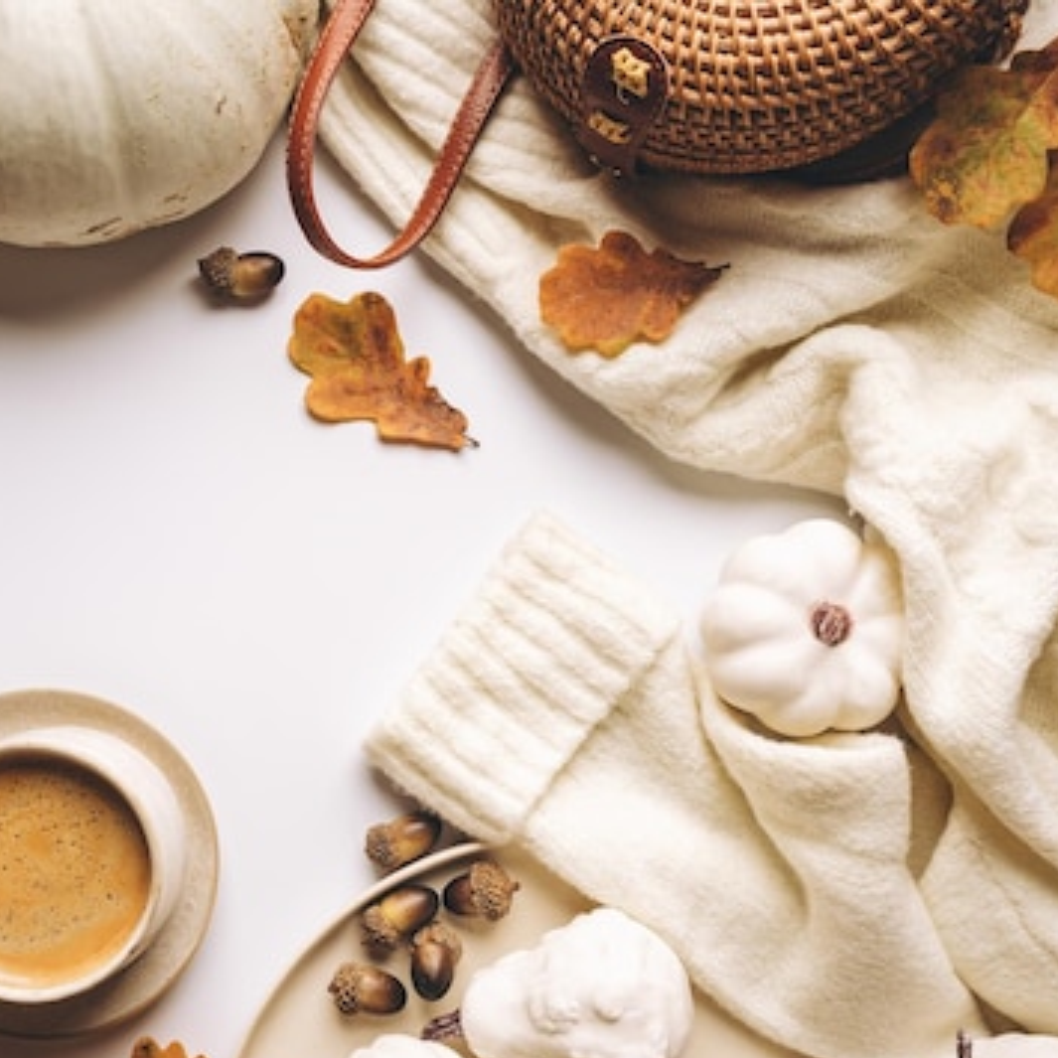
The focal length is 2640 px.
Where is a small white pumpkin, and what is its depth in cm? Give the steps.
Location: (582, 1008)
Endpoints: (427, 1026), (692, 1005)
Apparent size = sqrt((692 - 427)**2 + (1026 - 1005)**2) = 266 px
Real size ~ 9.6 cm
Distance = focal length * real size / apparent size = 2640 * 9.6 / 266 = 95.3 cm
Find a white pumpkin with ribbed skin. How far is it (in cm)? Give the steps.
Location: (806, 630)
Endpoints: (797, 734), (821, 520)
Apparent size = sqrt((821 - 797)**2 + (734 - 520)**2) = 215 px
Real size ~ 8.0 cm
Distance = focal length * real size / apparent size = 2640 * 8.0 / 215 = 98.2 cm
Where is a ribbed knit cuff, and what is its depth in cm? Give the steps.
Location: (520, 680)
Endpoints: (427, 800), (612, 564)
Apparent size = sqrt((612 - 427)**2 + (800 - 564)**2) = 300 px
Real size ~ 11.4 cm
Distance = focal length * real size / apparent size = 2640 * 11.4 / 300 = 100.3 cm
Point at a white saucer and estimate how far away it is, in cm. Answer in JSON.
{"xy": [195, 862], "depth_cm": 99.9}
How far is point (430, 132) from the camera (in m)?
1.026
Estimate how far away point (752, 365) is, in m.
1.025
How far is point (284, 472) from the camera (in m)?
1.032
